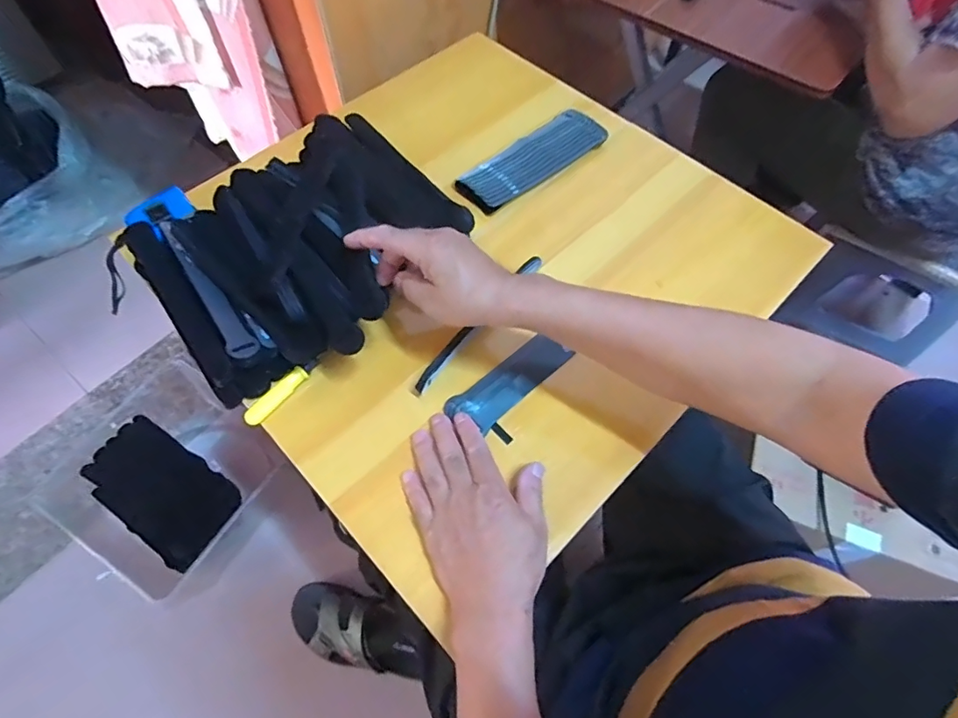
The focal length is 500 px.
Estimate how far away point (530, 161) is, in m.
0.628
